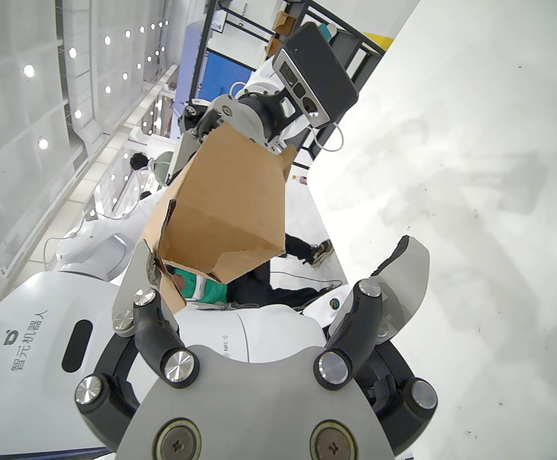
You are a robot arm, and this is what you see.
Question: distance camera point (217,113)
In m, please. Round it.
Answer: 0.2

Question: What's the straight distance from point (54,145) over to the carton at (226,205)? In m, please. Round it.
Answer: 4.9

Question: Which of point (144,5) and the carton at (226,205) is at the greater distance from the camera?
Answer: point (144,5)

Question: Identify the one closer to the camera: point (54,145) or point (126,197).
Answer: point (54,145)

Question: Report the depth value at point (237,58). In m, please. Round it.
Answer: 3.6

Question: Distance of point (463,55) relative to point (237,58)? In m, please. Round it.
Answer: 4.3

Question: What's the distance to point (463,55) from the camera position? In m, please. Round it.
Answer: 0.3

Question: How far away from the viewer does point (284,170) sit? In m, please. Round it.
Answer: 0.2

